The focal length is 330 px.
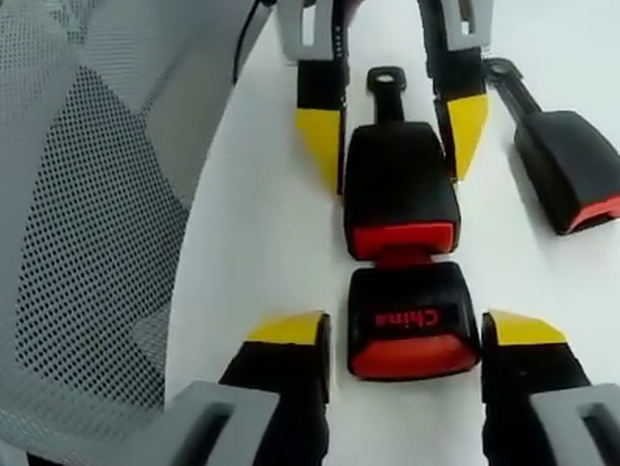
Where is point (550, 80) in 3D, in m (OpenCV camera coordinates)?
(0.191, -0.121, 0.193)

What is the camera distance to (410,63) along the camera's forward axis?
0.24 meters

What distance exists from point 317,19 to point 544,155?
13.8 centimetres

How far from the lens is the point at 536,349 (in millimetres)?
76

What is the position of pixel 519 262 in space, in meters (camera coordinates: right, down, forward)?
(0.106, 0.019, 0.145)

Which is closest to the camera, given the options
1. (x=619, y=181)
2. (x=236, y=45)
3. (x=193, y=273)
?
(x=619, y=181)

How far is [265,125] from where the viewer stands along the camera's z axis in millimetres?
237

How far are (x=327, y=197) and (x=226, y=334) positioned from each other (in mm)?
97

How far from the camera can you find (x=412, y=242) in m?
0.14

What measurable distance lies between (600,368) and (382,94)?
0.723ft

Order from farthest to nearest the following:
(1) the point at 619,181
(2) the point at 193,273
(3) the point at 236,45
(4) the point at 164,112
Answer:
1. (3) the point at 236,45
2. (4) the point at 164,112
3. (2) the point at 193,273
4. (1) the point at 619,181

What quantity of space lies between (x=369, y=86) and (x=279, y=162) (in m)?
0.09

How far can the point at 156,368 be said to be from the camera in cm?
18.0

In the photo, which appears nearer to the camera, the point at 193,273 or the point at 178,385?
the point at 178,385

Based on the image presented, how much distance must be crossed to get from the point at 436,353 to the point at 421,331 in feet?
0.04

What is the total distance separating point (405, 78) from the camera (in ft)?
0.72

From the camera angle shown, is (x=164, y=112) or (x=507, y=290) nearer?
(x=507, y=290)

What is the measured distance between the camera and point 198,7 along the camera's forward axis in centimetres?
25.8

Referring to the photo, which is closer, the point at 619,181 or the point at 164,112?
the point at 619,181

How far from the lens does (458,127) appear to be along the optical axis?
147mm

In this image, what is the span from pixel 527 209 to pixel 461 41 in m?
0.10

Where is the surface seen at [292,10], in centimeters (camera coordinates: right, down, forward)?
(-1.3, -9.6, 12.3)

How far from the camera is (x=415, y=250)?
146 millimetres
